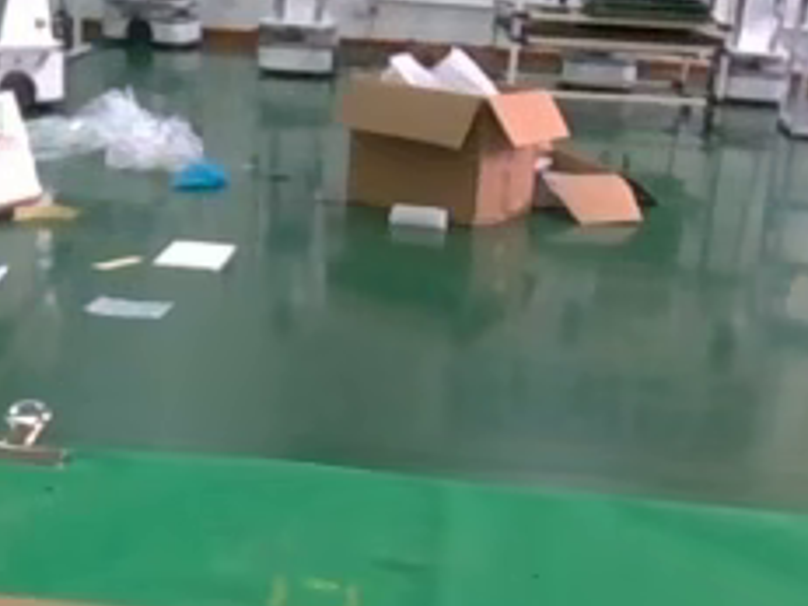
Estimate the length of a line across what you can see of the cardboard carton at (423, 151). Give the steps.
True size ≈ 56.3 cm
Edges: (351, 145), (536, 161)
Size in the image = √((536 - 351)² + (161 - 145)²) = 186 px
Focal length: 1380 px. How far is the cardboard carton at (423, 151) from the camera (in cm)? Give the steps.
Distance from the camera = focal length · true size / size in the image = 1380 · 56.3 / 186 = 417.7 cm
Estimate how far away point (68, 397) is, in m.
2.84
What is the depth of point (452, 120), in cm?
397.7
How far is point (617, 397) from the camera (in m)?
2.99
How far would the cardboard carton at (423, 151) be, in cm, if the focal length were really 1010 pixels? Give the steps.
Distance from the camera = focal length · true size / size in the image = 1010 · 56.3 / 186 = 305.7 cm
